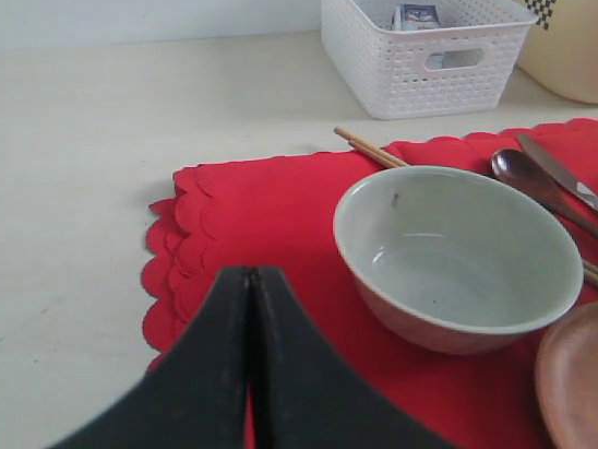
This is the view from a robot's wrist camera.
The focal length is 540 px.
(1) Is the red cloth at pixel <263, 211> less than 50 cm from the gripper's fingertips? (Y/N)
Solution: Y.
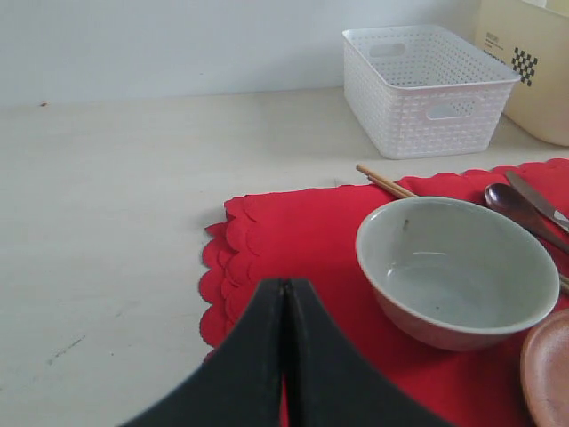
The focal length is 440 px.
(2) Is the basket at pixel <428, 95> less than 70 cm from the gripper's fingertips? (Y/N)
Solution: Y.
